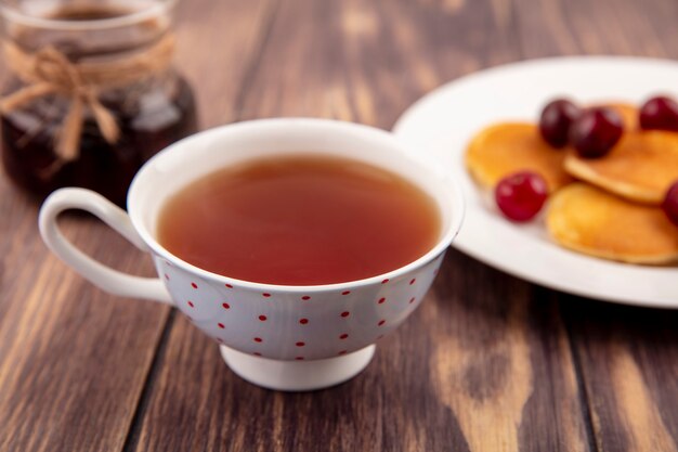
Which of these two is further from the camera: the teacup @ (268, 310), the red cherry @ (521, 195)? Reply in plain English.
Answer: The more distant is the red cherry.
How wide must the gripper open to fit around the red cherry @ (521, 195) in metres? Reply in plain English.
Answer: 0.02 metres, roughly.
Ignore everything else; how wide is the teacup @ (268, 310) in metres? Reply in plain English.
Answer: It measures about 0.08 metres.
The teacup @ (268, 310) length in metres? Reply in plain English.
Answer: around 0.13 metres
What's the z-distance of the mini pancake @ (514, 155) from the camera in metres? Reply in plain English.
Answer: Depth: 0.59 metres.
